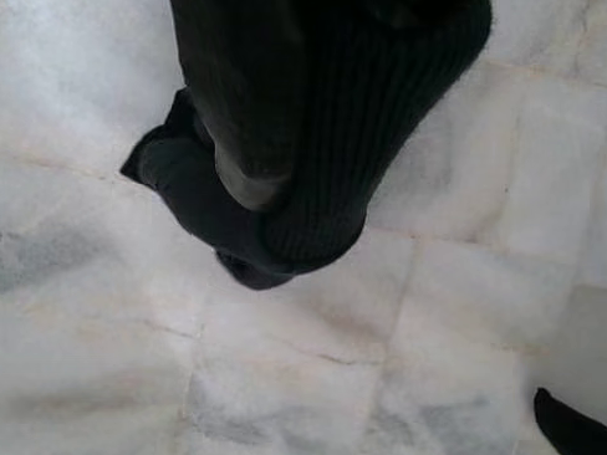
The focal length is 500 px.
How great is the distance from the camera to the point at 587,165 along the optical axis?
0.71 meters

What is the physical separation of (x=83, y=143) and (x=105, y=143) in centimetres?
2.4

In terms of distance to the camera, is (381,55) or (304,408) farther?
(304,408)

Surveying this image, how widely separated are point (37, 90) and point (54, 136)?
0.05 metres

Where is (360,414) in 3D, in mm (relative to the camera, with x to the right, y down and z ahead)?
(82, 270, 706)

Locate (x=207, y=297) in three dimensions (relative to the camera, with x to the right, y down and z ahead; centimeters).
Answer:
(-12.4, 9.0, 62.5)

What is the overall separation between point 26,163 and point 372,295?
0.46m

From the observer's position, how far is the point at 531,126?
0.68 meters

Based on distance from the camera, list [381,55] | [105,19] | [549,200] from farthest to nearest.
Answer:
[549,200] > [105,19] > [381,55]

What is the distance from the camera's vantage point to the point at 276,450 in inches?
27.11

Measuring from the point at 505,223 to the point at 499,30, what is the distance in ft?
0.82

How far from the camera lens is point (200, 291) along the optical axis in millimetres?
622

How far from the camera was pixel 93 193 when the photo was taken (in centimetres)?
57.4

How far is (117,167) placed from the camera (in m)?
0.57

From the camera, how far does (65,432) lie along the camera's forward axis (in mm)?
620

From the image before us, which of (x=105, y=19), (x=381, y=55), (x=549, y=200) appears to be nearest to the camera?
(x=381, y=55)

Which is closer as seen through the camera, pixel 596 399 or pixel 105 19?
pixel 105 19

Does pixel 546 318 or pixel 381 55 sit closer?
pixel 381 55

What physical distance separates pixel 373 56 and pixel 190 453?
26.66 inches

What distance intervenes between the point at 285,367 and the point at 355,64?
1.971 ft

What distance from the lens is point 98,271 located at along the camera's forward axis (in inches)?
23.28

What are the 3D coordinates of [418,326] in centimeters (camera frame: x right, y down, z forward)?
(16.1, 13.9, 69.8)

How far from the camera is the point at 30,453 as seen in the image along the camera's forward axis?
24.23 inches
